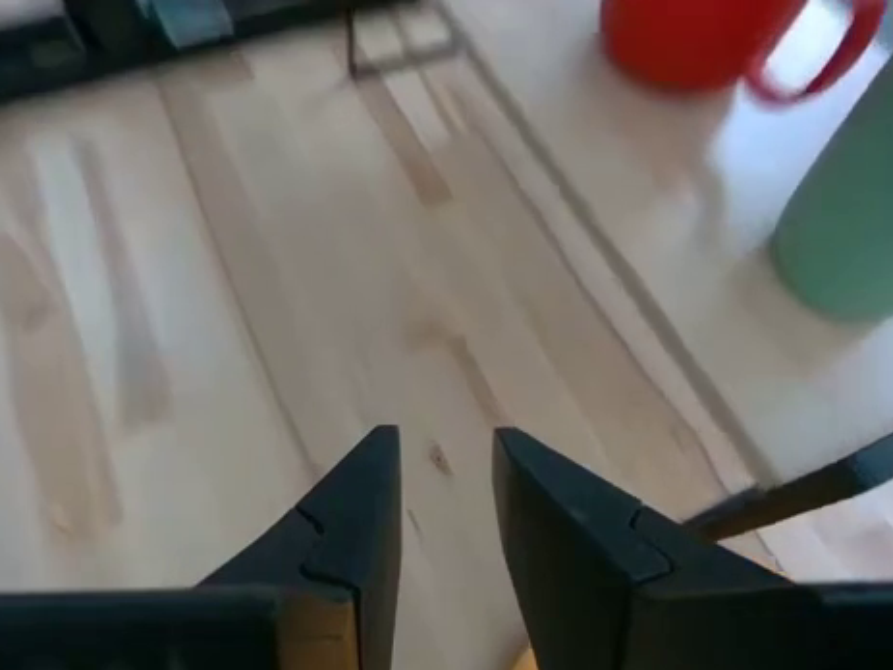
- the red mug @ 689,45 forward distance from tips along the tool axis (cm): 20
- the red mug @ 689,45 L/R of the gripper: right
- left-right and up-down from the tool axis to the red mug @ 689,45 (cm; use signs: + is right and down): (11, -8)
